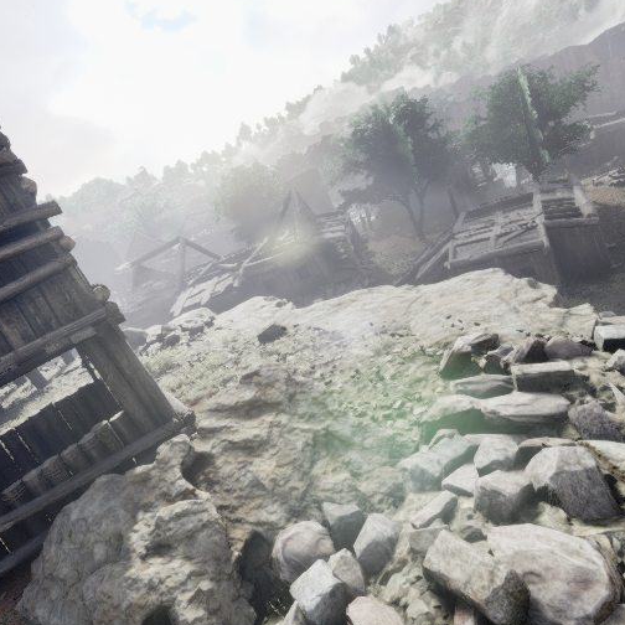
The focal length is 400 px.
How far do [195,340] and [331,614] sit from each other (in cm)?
1099

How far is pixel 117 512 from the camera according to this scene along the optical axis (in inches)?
214

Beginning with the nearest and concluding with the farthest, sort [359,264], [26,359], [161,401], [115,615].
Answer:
[115,615]
[26,359]
[161,401]
[359,264]

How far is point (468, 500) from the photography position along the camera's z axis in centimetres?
385

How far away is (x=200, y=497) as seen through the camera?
500 cm

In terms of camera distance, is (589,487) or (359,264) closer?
(589,487)

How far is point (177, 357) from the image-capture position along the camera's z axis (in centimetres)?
1262

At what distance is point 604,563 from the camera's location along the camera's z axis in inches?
110

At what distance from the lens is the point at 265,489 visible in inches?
190

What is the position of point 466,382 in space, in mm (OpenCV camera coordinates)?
(2085, 927, 5444)

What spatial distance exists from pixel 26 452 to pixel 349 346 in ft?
25.3

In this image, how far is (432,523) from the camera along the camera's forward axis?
3.77 m

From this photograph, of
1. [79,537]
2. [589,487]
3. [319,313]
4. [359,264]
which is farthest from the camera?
[359,264]

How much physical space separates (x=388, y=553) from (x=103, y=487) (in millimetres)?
4195

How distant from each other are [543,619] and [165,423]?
653cm

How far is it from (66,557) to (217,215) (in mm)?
35407

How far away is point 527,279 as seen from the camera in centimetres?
824

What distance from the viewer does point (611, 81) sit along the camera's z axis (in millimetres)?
56304

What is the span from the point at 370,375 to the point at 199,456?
10.6ft

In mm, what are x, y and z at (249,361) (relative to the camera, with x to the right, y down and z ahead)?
(-1569, 1196, 10077)

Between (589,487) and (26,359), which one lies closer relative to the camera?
(589,487)

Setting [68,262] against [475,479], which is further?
[68,262]

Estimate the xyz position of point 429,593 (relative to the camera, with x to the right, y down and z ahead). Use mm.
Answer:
(907, 2156, 3246)
